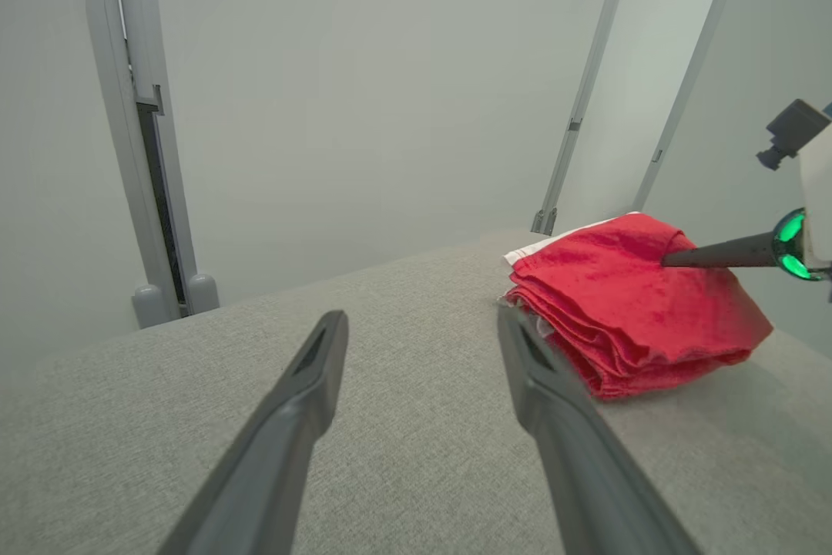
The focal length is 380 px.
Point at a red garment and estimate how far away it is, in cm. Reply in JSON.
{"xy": [655, 322], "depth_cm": 26.8}
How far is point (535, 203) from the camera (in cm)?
112.9
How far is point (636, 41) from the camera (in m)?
0.984
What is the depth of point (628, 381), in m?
0.261
